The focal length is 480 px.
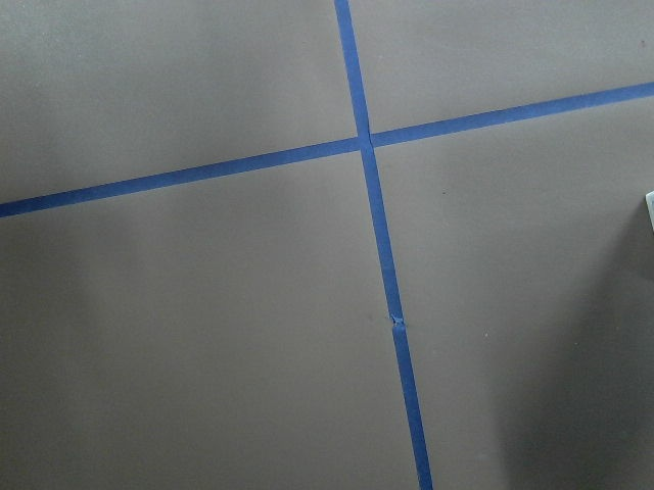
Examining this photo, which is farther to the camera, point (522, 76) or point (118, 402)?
point (118, 402)

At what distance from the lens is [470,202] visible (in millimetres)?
343

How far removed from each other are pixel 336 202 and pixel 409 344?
0.117 metres

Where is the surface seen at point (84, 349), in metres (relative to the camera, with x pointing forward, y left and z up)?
(0.357, 0.183, -0.077)

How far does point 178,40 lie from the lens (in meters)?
0.344

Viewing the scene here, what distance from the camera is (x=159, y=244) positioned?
35.1 cm

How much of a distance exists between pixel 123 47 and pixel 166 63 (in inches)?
1.33

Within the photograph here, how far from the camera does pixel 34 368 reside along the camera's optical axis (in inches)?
14.13

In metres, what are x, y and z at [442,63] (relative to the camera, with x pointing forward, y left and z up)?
(0.338, -0.082, 0.131)

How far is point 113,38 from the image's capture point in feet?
1.132

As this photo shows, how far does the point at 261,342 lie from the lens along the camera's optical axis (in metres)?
0.353

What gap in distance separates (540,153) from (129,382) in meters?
0.345

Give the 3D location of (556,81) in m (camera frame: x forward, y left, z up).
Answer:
(0.336, -0.162, 0.118)

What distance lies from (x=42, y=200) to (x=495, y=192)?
0.332 m

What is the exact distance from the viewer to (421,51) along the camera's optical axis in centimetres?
33.8

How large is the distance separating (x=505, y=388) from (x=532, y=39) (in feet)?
0.826

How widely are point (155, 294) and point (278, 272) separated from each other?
93 mm

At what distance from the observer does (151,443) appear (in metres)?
0.359

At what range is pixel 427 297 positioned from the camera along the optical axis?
1.140 feet
